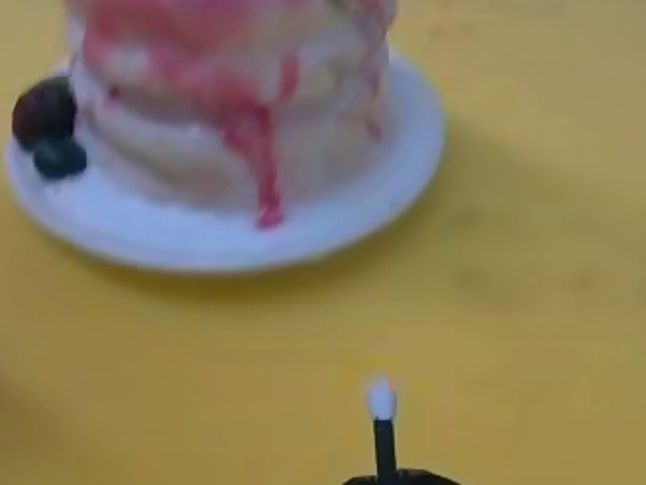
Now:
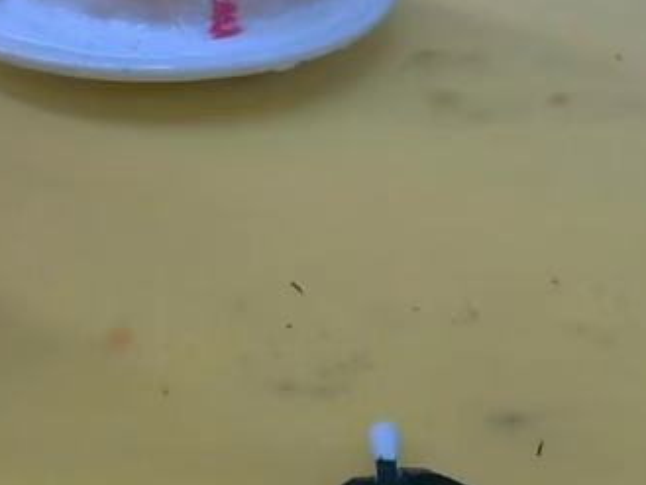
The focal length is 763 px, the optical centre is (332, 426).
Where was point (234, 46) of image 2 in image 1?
[276, 237]
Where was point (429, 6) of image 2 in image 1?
[479, 150]
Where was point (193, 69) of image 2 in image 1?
[236, 264]
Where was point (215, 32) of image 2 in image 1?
[260, 223]
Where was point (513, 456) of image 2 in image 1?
out of view
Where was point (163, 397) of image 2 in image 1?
out of view
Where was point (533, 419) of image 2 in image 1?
out of view
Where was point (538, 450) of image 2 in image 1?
out of view
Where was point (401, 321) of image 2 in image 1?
out of view
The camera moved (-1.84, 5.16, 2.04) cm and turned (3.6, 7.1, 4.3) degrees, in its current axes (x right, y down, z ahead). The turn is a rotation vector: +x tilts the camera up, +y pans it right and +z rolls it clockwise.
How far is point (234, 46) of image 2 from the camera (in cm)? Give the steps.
In image 1: (276, 237)
Lens distortion: too large to triangulate
Depth by eye ≈ 16.5 cm
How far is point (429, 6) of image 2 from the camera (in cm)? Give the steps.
In image 1: (479, 150)
Lens distortion: too large to triangulate
Depth by eye ≈ 22.1 cm
